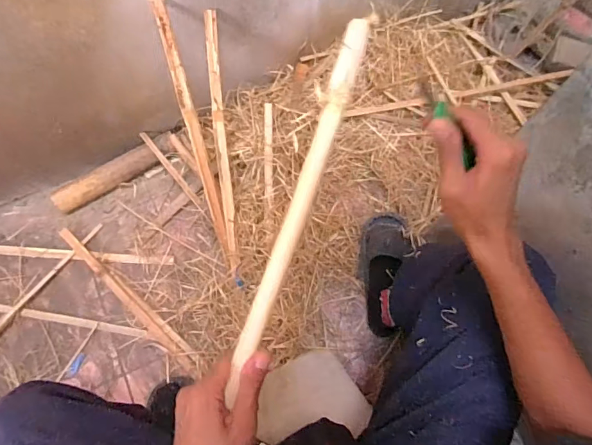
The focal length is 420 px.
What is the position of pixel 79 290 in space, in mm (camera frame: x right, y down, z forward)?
(-539, 168, 1051)

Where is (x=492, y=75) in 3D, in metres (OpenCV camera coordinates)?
(0.554, -0.413, 1.190)

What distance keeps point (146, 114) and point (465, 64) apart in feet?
2.880

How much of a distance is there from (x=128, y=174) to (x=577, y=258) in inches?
40.07

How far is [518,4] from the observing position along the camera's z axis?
4.139ft

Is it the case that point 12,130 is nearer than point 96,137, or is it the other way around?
point 12,130

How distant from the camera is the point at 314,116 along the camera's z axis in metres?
1.091

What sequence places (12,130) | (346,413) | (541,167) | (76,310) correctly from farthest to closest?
(76,310)
(12,130)
(346,413)
(541,167)

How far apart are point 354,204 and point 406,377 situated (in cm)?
59.2

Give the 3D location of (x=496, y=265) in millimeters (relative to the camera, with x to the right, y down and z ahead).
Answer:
(194, 41, 409)

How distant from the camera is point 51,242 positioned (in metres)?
1.096

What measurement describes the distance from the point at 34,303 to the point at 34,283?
0.174 ft

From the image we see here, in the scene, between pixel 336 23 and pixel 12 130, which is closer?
pixel 12 130

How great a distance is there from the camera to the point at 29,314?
1.023 meters

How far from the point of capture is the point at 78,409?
0.537 m

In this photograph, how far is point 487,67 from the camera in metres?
1.195

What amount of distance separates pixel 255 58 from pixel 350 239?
0.520 meters

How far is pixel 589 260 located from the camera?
0.556m

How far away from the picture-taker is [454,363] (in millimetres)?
539

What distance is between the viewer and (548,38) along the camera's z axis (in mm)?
1206

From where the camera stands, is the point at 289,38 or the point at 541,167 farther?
the point at 289,38

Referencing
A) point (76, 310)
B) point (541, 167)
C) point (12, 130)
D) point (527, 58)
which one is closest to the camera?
point (541, 167)

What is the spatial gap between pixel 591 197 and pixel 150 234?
938 millimetres
